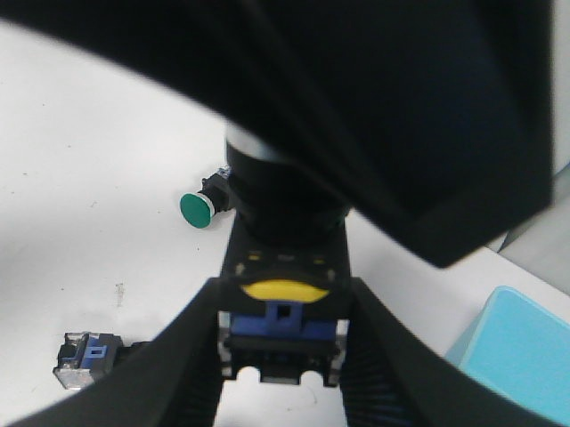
The point at [202, 160] is at a depth of 20.9 inches.
The point at [399, 286] is at a depth of 18.3 inches.
The point at [299, 236] is at a depth of 3.7 inches.
The point at [79, 267] is at a depth of 16.0 inches.
The point at [394, 192] is at a depth of 2.4 inches.
